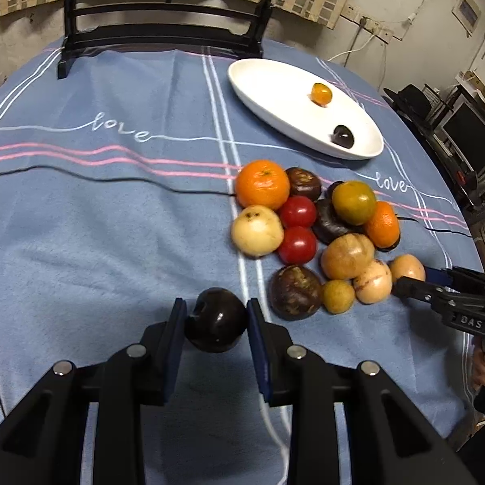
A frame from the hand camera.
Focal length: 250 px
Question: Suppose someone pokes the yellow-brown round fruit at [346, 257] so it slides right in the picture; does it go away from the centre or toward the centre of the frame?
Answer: away from the centre

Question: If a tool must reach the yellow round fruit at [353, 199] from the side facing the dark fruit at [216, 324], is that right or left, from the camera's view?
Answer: left

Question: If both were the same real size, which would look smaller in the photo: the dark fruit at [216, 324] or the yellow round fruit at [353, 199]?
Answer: the yellow round fruit

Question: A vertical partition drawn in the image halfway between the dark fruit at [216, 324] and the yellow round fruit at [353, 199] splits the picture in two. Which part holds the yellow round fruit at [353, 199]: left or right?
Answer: right

